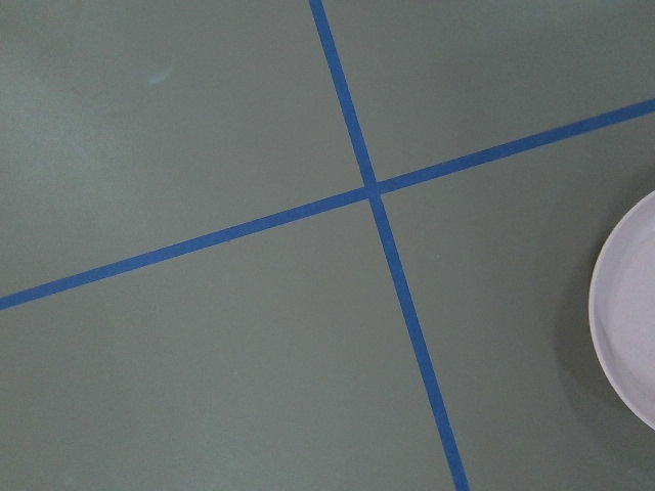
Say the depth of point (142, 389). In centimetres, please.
The distance between the lens and point (142, 389) is 39.3 centimeters.
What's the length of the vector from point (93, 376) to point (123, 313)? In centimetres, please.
From point (93, 376) to point (123, 313) it is 5.9 centimeters.
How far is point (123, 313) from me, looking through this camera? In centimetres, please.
The depth of point (123, 313) is 39.7 centimeters.
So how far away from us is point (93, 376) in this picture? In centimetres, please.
The camera sees point (93, 376) at a depth of 39.8 centimeters.
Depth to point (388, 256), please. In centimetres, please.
Point (388, 256) sits 37.7 centimeters from the camera.
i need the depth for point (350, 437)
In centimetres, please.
The estimated depth of point (350, 437) from the camera is 37.6 centimeters.
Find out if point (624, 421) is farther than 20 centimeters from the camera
Yes.
